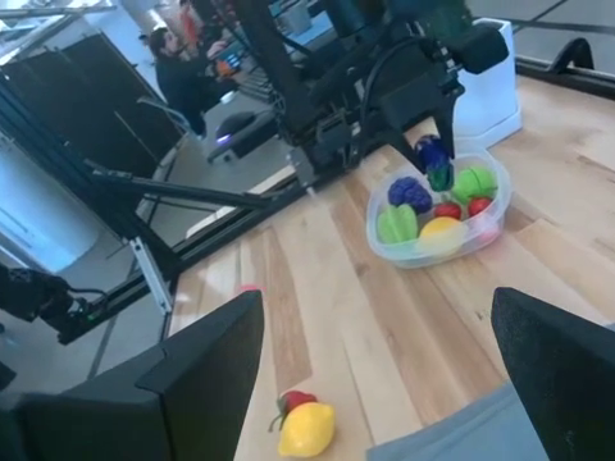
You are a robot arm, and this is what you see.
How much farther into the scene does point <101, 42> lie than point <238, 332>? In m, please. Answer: 4.516 metres
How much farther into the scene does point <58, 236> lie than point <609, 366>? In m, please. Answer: 3.949 metres
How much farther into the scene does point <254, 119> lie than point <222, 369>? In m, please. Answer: 1.045 metres
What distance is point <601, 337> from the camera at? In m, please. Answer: 0.070 metres
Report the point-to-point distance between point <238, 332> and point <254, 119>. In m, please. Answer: 1.092 metres
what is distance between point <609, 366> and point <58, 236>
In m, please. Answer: 4.595 metres
